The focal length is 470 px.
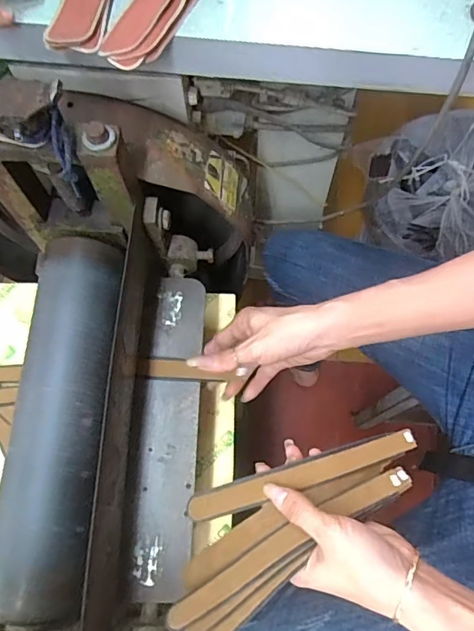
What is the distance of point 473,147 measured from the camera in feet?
3.212

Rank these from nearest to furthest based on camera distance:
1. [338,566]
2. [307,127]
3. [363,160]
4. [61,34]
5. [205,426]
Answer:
[338,566]
[61,34]
[205,426]
[307,127]
[363,160]

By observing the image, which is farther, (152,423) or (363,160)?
(363,160)

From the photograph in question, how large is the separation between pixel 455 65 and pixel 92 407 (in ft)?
1.343

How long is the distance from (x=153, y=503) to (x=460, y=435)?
0.995ft

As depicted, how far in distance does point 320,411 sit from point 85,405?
75.9cm

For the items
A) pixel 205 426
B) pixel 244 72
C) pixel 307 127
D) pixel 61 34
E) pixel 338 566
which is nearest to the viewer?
pixel 338 566

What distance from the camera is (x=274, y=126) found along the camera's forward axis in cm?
56.7

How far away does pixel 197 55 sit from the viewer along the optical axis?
407 mm

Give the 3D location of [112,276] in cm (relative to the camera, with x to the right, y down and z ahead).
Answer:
(-11.1, -3.5, 43.2)

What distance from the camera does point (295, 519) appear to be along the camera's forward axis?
0.334 meters

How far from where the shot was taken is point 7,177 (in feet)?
1.257

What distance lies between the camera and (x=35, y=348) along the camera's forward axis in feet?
1.308

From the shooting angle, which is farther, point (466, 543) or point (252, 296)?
point (252, 296)

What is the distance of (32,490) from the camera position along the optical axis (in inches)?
14.15

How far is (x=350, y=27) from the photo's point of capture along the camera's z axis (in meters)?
0.442

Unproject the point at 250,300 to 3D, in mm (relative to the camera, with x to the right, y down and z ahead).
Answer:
(33, -33, 1089)

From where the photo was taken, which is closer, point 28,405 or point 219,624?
point 219,624

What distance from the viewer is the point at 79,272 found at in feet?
1.382

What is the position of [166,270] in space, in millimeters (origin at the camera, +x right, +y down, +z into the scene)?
(-73, -46, 502)

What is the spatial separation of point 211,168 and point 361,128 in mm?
697

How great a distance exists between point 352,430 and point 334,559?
2.582ft

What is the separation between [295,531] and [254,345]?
15.0 cm
